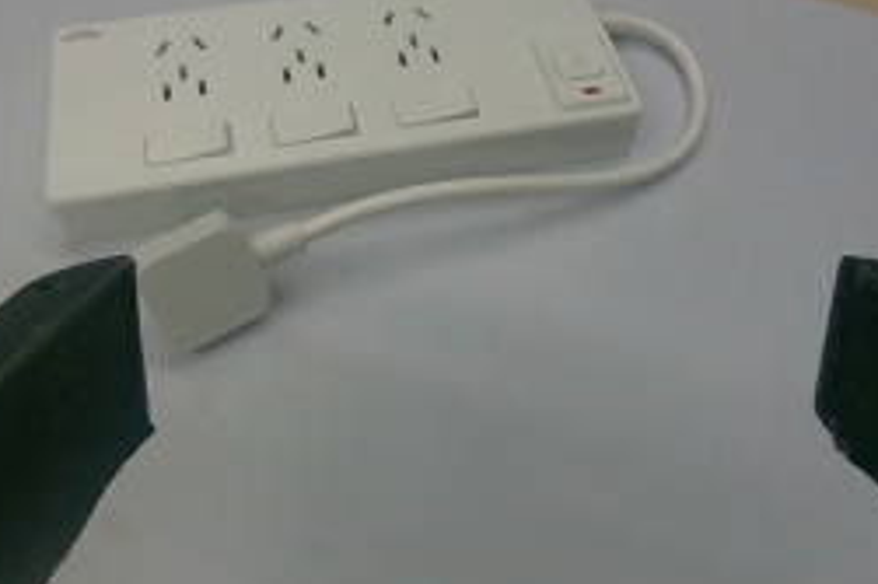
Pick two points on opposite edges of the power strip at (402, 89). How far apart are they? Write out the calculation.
Real size: about 20.9 cm
Edges: (49, 135), (618, 62)
Size in the image = sqrt((618 - 49)^2 + (135 - 62)^2) = 574 px
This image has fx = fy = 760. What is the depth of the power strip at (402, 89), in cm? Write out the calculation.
Depth = focal length * real size / size in the image = 760 * 20.9 / 574 = 27.7 cm
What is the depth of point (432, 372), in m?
0.247
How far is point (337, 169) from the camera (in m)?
0.267
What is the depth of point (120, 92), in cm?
27.7
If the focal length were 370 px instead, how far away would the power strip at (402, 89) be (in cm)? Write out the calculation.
Depth = focal length * real size / size in the image = 370 * 20.9 / 574 = 13.5 cm
